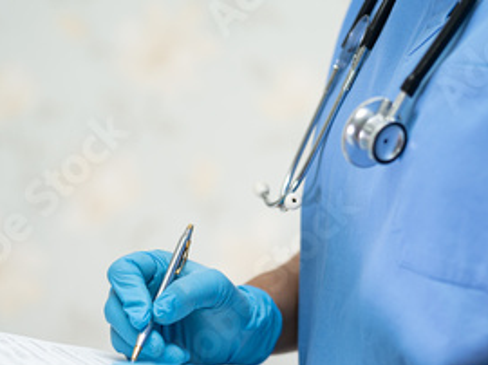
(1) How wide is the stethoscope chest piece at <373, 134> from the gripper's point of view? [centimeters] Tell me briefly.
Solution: Probably around 4.6 centimeters.
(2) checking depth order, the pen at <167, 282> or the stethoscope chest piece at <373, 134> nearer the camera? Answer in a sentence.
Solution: The closer one is the stethoscope chest piece.
